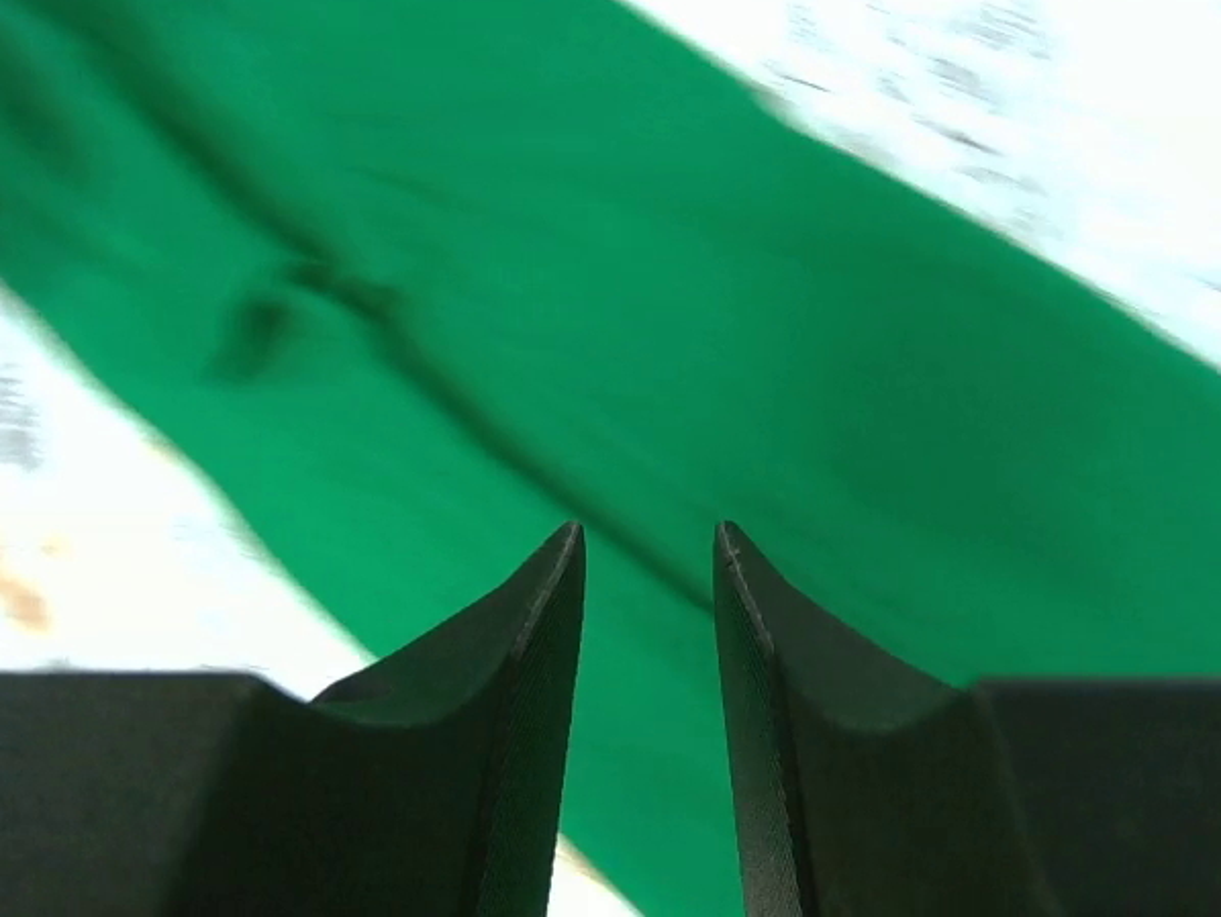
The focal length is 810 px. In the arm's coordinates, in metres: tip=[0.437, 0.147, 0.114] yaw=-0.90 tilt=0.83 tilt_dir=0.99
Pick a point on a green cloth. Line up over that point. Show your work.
Green cloth: at (858, 346)
Going straight down, the gripper lands at: (757, 469)
Offset right in the picture ≈ 0.029 m
Offset up in the picture ≈ 0.036 m
Picture right, in the arm's axes = (cos(yaw), sin(yaw)) = (cos(-0.90), sin(-0.90)) = (0.622, -0.783)
Picture up, in the arm's axes = (-sin(yaw), cos(yaw)) = (0.783, 0.622)
Move = offset right × picture right + offset up × picture up = 0.029 × (0.622, -0.783) + 0.036 × (0.783, 0.622) = (0.046, 0.000) m
Target = tip + move = (0.437, 0.147) + (0.046, 0.000) = (0.483, 0.147) m
Length of the move = √(0.046² + 0.000²) = 0.046 m
Lined up already (within 0.02 m)? 0.046 ≥ 0.02, so no
